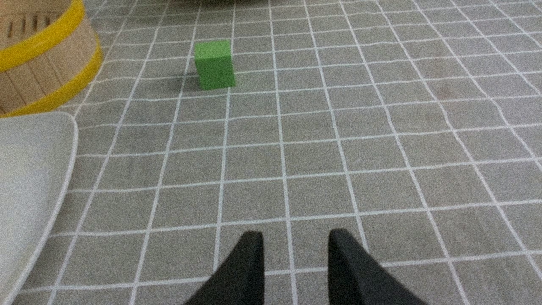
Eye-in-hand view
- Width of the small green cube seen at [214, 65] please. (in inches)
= 1.3
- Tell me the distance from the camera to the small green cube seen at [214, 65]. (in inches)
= 13.9
